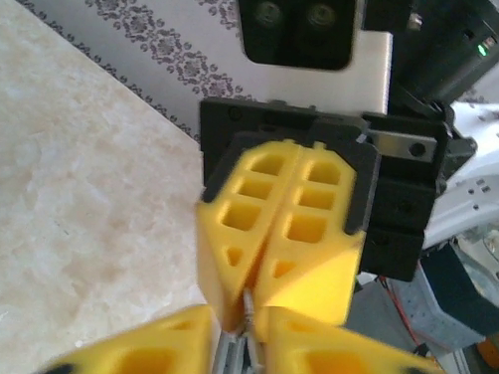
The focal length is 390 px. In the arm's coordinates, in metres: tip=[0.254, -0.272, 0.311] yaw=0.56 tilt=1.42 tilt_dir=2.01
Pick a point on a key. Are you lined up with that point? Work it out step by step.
Key: at (249, 310)
Spot straight below the gripper: below the picture
Offset right in the picture ≈ 0.006 m
Offset up in the picture ≈ 0.007 m
Picture right, in the arm's axes = (cos(yaw), sin(yaw)) = (cos(0.56), sin(0.56)) = (0.847, 0.531)
Picture up, in the arm's axes = (-sin(yaw), cos(yaw)) = (-0.531, 0.847)
Move = offset right × picture right + offset up × picture up = 0.006 × (0.847, 0.531) + 0.007 × (-0.531, 0.847) = (0.001, 0.009) m
Target = tip + move = (0.254, -0.272) + (0.001, 0.009) = (0.255, -0.263) m
Distance to move = √(0.001² + 0.009²) = 0.009 m
Lined up (within 0.02 m)? 0.009 < 0.02, so yes
